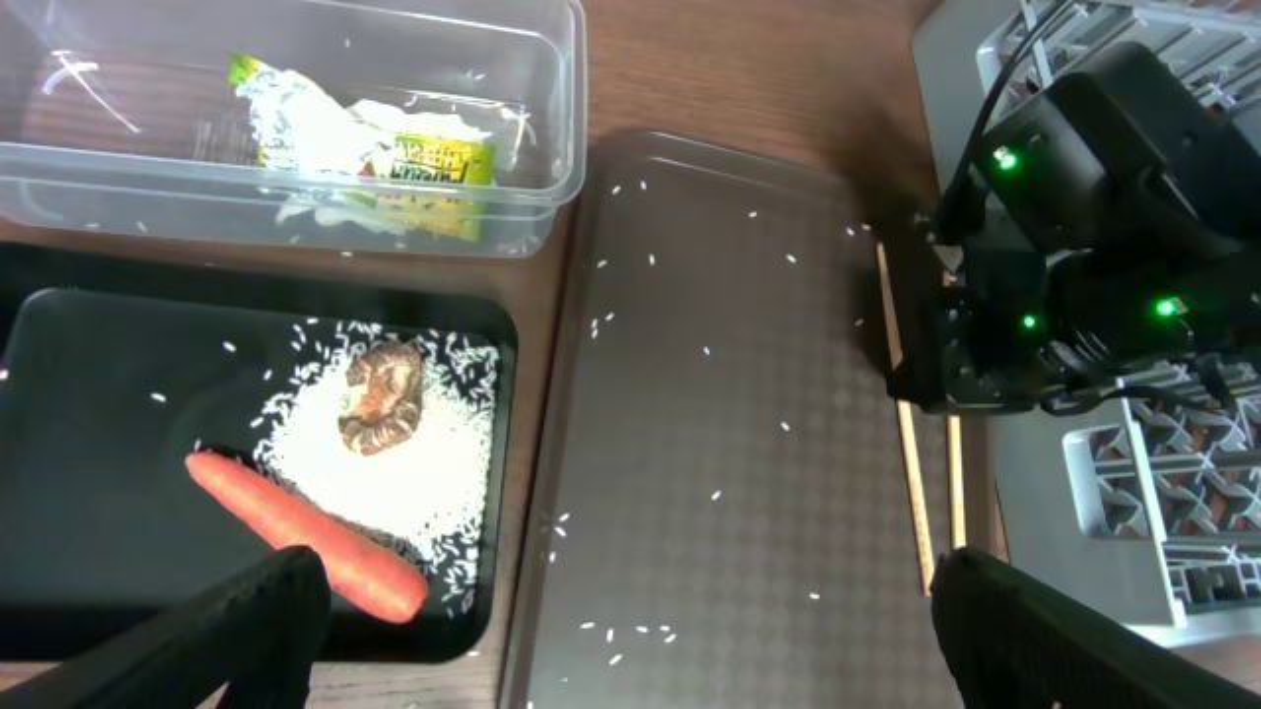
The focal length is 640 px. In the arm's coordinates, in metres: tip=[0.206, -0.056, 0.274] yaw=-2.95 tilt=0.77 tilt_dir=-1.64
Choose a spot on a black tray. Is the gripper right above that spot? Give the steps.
Black tray: at (121, 540)
Going straight down, the gripper lands at: (511, 548)
Offset right in the image ≈ -0.192 m
Offset up in the image ≈ 0.002 m
Image right, in the arm's axes = (cos(yaw), sin(yaw)) = (cos(-2.95), sin(-2.95)) = (-0.982, -0.190)
Image up, in the arm's axes = (-sin(yaw), cos(yaw)) = (0.190, -0.982)
Move = offset right * image right + offset up * image up = -0.192 * (-0.982, -0.190) + 0.002 * (0.190, -0.982) = (0.189, 0.035) m
Target = tip + move = (0.206, -0.056) + (0.189, 0.035) = (0.395, -0.021) m
Distance to move = sqrt(0.189^2 + 0.035^2) = 0.192 m
Lined up (within 0.02 m)? 0.192 >= 0.02, so no
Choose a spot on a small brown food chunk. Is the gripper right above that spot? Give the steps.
Small brown food chunk: at (379, 420)
Going straight down, the gripper lands at: (511, 548)
Offset right in the image ≈ -0.074 m
Offset up in the image ≈ 0.064 m
Image right, in the arm's axes = (cos(yaw), sin(yaw)) = (cos(-2.95), sin(-2.95)) = (-0.982, -0.190)
Image up, in the arm's axes = (-sin(yaw), cos(yaw)) = (0.190, -0.982)
Move = offset right * image right + offset up * image up = -0.074 * (-0.982, -0.190) + 0.064 * (0.190, -0.982) = (0.085, -0.049) m
Target = tip + move = (0.206, -0.056) + (0.085, -0.049) = (0.291, -0.105) m
Distance to move = sqrt(0.085^2 + (-0.049)^2) = 0.098 m
Lined up (within 0.02 m)? 0.098 >= 0.02, so no
